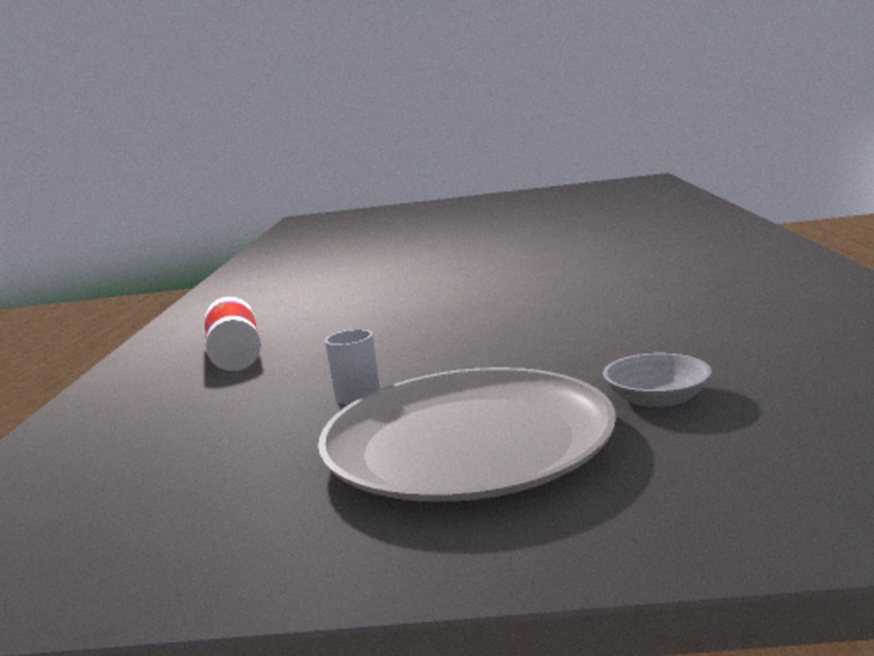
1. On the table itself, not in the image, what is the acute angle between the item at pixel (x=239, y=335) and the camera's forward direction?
14°
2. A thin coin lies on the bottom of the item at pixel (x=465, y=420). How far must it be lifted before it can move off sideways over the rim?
1.5 centimetres
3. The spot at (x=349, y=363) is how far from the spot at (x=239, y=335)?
17.4 centimetres
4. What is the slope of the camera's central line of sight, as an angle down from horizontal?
17°
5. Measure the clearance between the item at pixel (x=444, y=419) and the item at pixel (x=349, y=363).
2.9 centimetres
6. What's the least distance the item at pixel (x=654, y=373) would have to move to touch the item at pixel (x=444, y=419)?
1.1 centimetres
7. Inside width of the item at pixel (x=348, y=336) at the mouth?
3.6 centimetres
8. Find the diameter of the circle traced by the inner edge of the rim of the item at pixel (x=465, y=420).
19.6 centimetres
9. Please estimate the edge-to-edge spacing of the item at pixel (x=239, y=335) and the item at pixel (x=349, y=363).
13.2 centimetres
